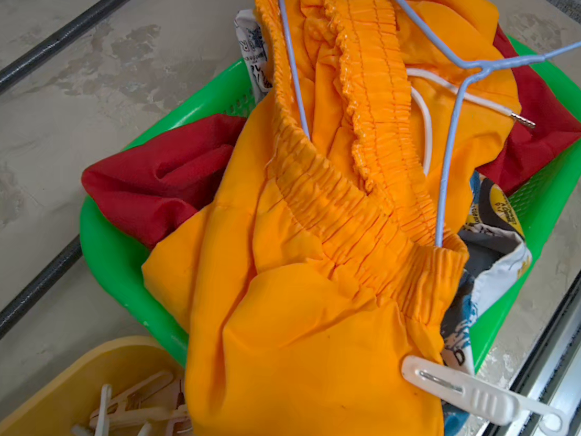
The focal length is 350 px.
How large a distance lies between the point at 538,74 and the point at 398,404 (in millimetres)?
296

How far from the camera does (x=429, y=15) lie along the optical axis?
212 millimetres

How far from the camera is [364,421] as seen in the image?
0.154 metres

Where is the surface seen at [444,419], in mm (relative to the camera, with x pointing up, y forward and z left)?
(-102, 175, -83)

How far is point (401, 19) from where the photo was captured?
8.46 inches

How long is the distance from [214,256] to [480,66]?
0.623 ft

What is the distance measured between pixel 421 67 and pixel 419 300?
5.29 inches

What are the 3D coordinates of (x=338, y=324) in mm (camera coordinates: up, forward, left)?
(-50, 173, -24)

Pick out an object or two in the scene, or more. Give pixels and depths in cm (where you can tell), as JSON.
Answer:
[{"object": "printed shorts", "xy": [494, 267], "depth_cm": 18.9}, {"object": "yellow tray", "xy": [31, 422], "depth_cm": 23.2}, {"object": "red shorts", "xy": [156, 181], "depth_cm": 22.6}, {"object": "pale blue hanger", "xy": [450, 149]}, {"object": "green basket", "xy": [112, 257], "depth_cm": 22.5}, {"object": "orange shorts", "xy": [314, 312], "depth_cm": 17.5}]

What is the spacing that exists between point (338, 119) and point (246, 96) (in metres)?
0.106

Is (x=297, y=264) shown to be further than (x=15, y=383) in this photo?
No

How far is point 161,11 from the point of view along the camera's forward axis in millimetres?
417

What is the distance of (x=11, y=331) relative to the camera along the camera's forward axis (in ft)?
0.991

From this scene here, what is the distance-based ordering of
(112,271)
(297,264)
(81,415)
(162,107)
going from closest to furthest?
1. (297,264)
2. (112,271)
3. (81,415)
4. (162,107)

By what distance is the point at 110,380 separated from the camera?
0.254 meters

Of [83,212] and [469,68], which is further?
[83,212]

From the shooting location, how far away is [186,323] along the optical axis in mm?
201

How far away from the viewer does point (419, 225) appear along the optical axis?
18.9cm
